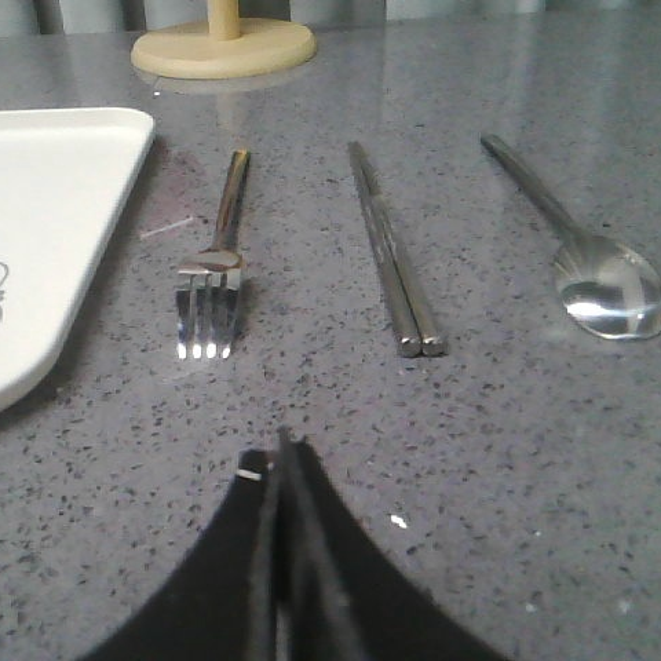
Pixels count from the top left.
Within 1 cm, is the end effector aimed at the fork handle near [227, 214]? Nope.
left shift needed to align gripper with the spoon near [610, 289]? Nope.
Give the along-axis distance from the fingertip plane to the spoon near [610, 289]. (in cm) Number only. 13.3
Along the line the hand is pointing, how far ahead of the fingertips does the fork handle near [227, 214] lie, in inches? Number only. 8.0
